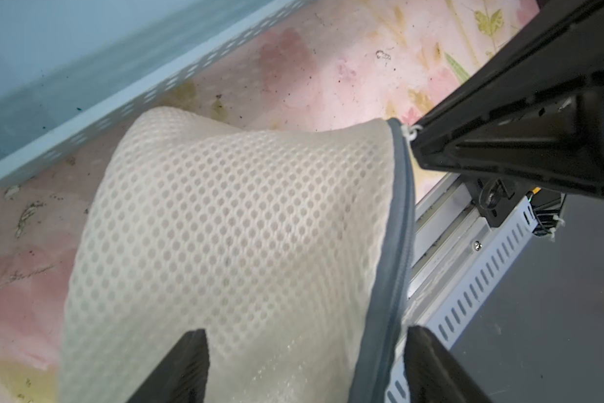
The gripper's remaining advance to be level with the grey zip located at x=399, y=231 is 2.4 cm.
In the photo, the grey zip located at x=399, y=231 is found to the right of the gripper.
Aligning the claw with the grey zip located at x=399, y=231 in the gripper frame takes 3.0 cm to the right and 2.1 cm up.
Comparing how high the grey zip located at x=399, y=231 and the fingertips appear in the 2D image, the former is higher.
